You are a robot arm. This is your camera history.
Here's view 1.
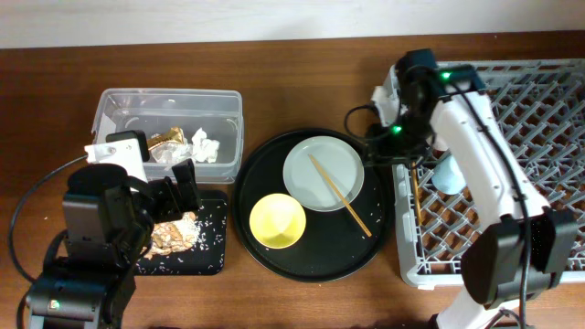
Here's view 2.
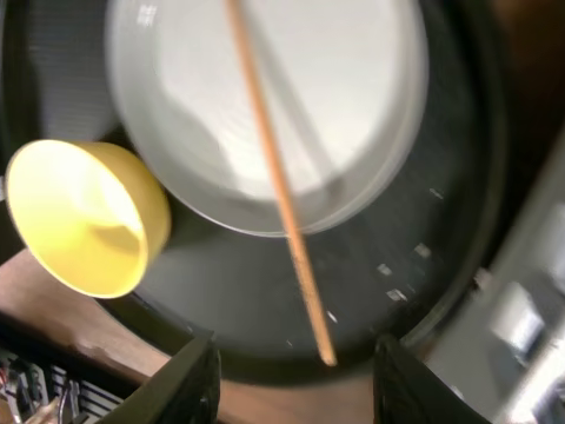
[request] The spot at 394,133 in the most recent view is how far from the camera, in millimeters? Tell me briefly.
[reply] It's about 203 mm away.
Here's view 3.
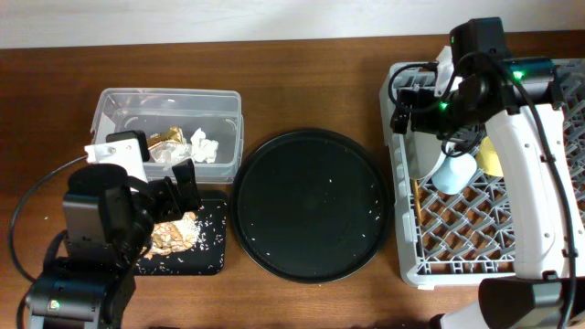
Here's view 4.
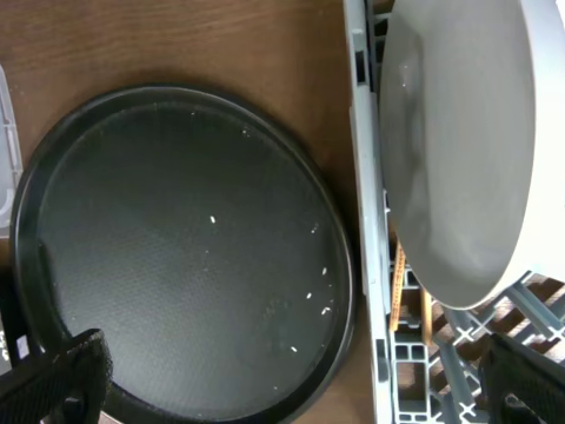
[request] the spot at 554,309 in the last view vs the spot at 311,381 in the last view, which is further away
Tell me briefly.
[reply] The spot at 311,381 in the last view is further.
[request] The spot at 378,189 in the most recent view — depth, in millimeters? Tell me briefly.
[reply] Depth: 234 mm.
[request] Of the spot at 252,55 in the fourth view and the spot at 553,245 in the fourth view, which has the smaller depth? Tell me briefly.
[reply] The spot at 553,245 in the fourth view is closest.
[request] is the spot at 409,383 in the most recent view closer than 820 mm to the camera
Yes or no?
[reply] Yes
